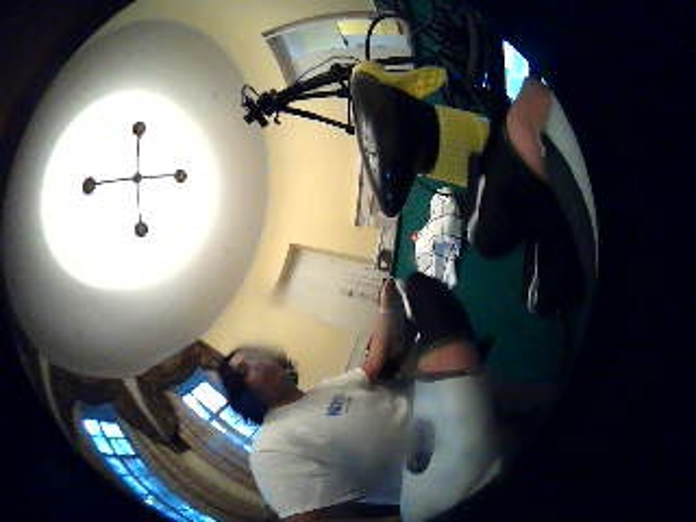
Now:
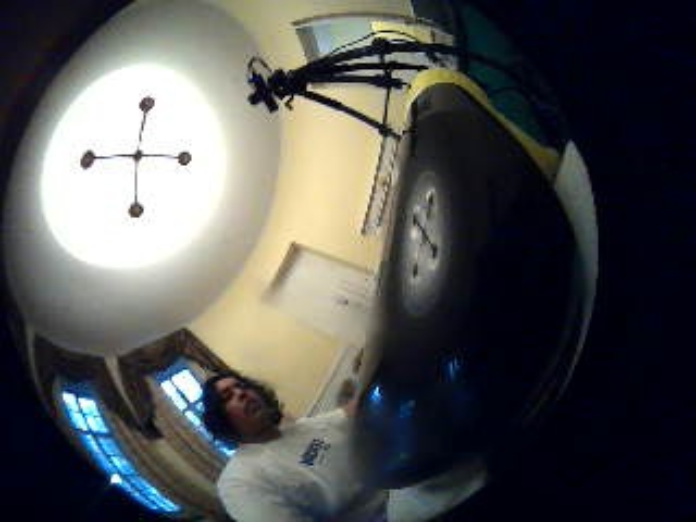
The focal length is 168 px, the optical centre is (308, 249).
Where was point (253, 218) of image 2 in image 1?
[251, 226]
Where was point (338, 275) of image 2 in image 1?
[339, 268]
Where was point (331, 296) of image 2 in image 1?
[336, 289]
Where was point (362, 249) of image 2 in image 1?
[358, 240]
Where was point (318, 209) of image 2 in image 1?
[312, 209]
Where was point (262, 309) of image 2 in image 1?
[272, 311]
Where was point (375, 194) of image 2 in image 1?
[362, 189]
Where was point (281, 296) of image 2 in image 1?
[288, 296]
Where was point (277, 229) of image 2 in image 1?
[274, 233]
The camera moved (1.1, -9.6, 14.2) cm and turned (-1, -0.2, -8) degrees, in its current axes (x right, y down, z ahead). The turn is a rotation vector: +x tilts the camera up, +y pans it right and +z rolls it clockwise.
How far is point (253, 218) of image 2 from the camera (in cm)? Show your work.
Same point in image 1: (251, 226)
Lens distortion: small
Without the rotation = (251, 226) rotated by (1, 0.2, 8) degrees = (255, 215)
Shift in y = 215 − 218 = -3 px, too small to triangulate
Depth ≈ 386.7 cm
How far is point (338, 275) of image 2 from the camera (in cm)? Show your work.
Same point in image 1: (339, 268)
Lens distortion: small
Without the rotation = (339, 268) rotated by (1, 0.2, 8) degrees = (337, 269)
Shift in y = 269 − 275 = -6 px, too small to triangulate
Depth ≈ 348.5 cm
